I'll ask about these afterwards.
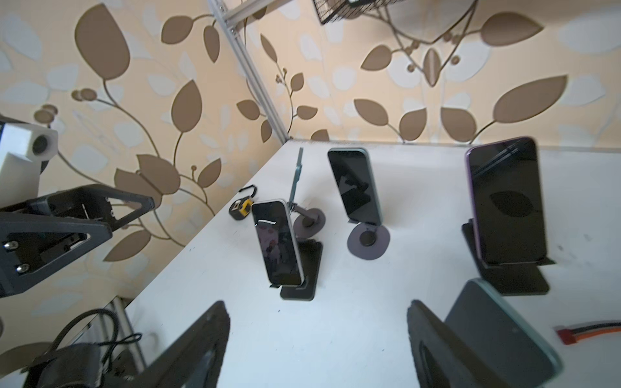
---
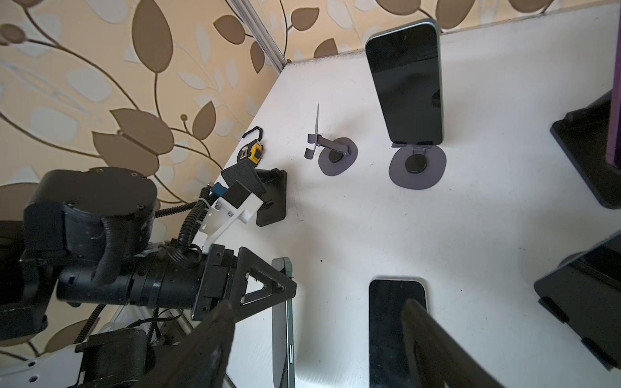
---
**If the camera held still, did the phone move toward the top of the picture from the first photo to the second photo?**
yes

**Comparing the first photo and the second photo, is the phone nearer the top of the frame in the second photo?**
yes

